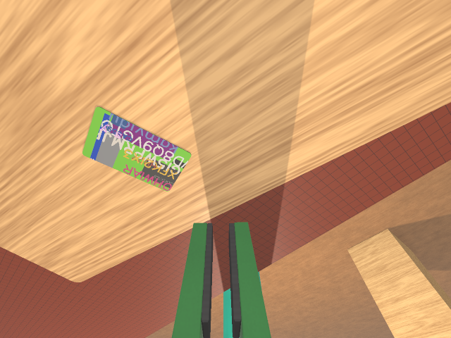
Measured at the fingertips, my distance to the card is 13.2 cm.
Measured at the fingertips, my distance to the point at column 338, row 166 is 15.8 cm.
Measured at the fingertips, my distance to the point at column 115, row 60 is 14.2 cm.
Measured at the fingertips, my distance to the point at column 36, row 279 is 37.9 cm.
